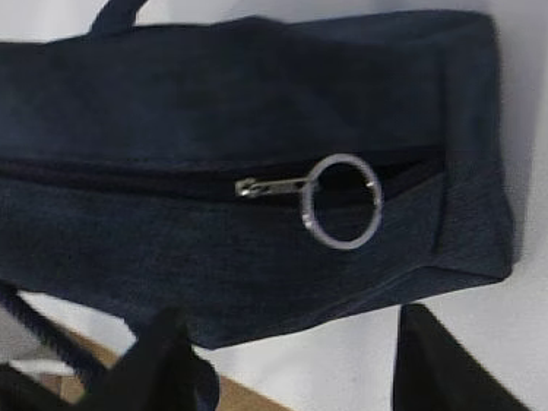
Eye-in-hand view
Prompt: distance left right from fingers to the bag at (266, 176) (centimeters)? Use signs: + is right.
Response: -0.4

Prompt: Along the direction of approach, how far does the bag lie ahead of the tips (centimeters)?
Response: 11.4

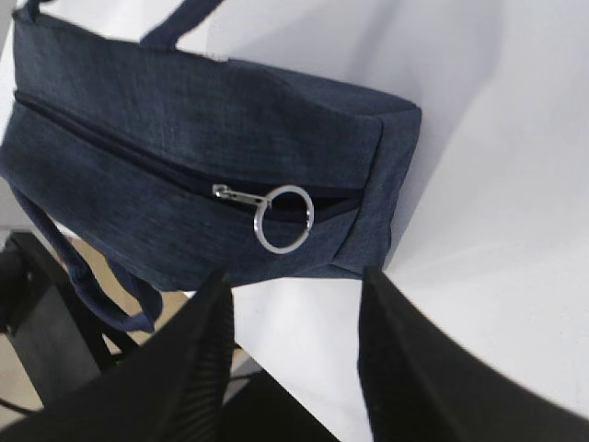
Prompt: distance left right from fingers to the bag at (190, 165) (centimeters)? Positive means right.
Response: -4.2

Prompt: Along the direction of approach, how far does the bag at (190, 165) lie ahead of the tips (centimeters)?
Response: 8.7

